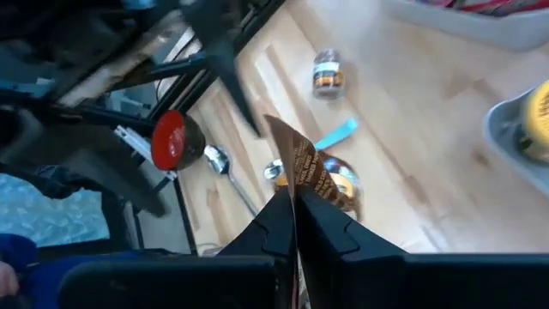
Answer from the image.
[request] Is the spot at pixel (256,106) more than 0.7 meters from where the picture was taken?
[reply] No.
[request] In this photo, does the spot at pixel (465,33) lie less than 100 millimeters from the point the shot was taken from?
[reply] No.
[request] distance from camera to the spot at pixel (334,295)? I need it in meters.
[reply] Approx. 0.063 meters.
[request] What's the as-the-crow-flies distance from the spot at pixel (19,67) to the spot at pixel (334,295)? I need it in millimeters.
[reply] Approx. 169 millimeters.
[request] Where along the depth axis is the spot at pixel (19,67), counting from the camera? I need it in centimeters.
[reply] Approx. 13.2 centimeters.
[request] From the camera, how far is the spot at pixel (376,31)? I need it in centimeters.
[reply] Approx. 35.9 centimeters.
